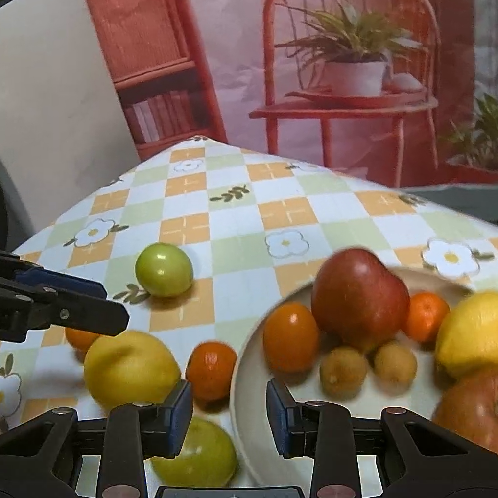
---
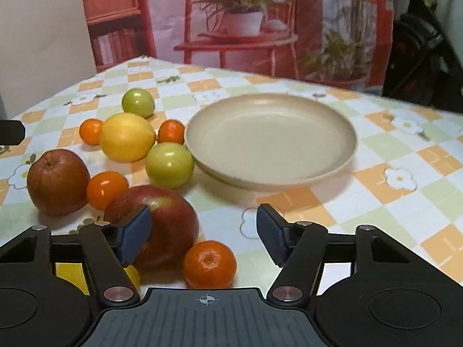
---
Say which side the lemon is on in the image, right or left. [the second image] Left.
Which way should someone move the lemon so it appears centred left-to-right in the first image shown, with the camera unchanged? Left.
